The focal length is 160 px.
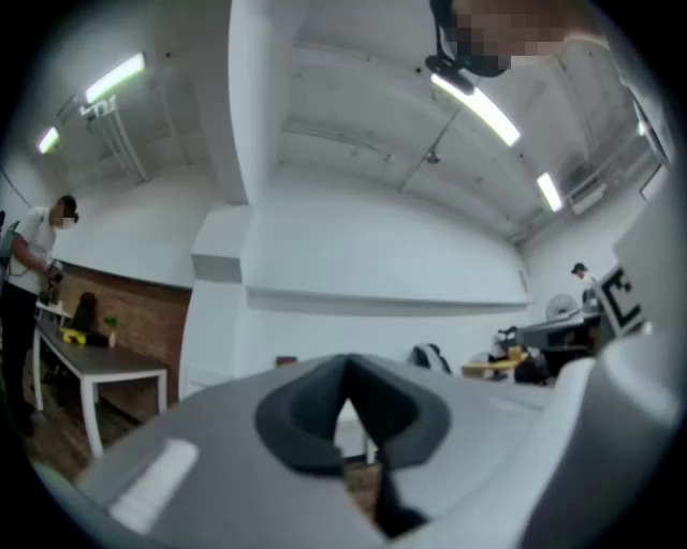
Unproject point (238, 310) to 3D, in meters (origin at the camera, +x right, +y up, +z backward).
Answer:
(-0.741, -0.254, -1.003)

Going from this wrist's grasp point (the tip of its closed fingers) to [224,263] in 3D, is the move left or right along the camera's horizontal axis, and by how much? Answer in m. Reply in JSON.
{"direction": "left", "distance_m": 0.848}

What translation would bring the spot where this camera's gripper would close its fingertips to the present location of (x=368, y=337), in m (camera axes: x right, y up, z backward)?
(0.203, -0.500, -1.246)

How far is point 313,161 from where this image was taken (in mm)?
1776

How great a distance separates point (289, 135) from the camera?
1443 mm

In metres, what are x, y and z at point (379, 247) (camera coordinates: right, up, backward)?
(0.346, 0.271, -1.572)

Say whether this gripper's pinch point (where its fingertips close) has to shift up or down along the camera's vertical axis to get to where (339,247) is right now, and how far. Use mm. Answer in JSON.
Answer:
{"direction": "up", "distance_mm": 300}

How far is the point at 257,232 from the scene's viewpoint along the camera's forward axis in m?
1.277

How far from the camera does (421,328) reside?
1.522 metres

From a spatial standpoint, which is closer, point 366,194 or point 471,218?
point 366,194

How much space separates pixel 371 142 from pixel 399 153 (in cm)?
37.8

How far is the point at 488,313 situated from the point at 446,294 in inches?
46.17

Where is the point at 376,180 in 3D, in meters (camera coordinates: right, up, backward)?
(0.433, 1.291, -2.018)

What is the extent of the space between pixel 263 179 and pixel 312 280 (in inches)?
45.50

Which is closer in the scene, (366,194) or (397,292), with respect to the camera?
(397,292)

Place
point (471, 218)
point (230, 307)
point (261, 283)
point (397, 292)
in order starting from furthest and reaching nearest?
point (471, 218) > point (397, 292) > point (261, 283) > point (230, 307)

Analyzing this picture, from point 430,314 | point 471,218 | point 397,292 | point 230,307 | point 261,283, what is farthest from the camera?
point 471,218

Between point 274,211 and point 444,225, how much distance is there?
226.6cm

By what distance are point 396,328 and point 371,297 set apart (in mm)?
414

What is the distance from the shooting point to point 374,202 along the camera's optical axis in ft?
6.061

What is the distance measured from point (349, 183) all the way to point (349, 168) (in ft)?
0.752

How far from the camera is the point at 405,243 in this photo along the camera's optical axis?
169.8cm

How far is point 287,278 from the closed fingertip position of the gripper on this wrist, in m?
1.187

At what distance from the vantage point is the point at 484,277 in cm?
194.4

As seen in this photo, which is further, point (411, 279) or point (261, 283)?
point (411, 279)

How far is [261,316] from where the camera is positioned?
1.188 meters

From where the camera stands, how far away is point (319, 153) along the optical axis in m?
1.683
